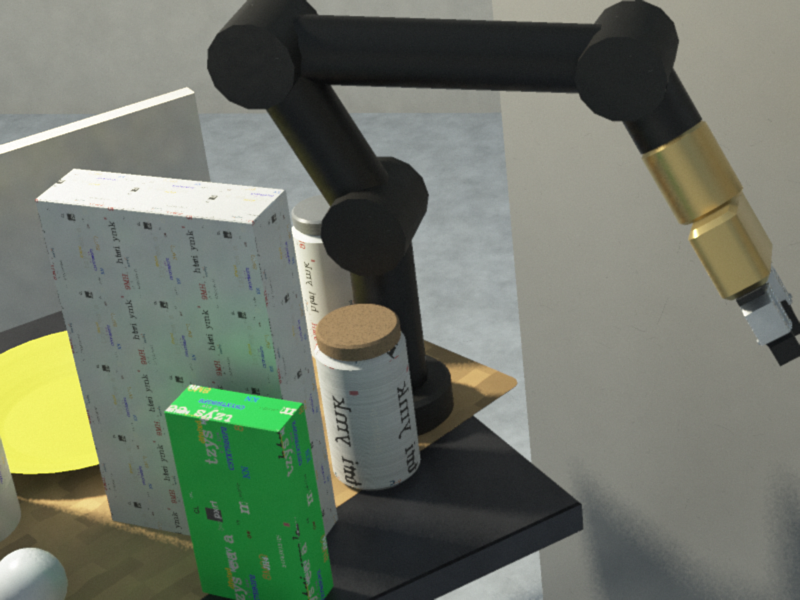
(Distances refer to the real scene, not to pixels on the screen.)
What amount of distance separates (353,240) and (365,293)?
5.9cm

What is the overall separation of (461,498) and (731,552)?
0.539 m

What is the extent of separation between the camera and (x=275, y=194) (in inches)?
47.89

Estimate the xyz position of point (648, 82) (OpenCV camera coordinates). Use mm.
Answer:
(191, -167, 1306)

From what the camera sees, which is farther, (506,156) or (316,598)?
(506,156)

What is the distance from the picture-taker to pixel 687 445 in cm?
181.5

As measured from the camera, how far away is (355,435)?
1.366 metres

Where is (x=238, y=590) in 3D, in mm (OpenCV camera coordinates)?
(-123, 220, 1289)

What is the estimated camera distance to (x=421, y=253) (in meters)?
3.392

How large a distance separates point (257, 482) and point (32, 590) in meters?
0.197

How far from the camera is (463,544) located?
1326mm

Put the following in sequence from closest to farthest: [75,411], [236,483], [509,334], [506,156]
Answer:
[236,483] < [75,411] < [506,156] < [509,334]

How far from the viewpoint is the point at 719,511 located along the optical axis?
1803mm

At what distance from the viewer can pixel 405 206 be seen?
1.370 metres

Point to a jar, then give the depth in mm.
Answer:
[367,396], 1346 mm

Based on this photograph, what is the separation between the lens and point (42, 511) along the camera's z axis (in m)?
1.424

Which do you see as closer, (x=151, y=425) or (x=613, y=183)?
(x=151, y=425)

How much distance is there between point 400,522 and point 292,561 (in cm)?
13.7
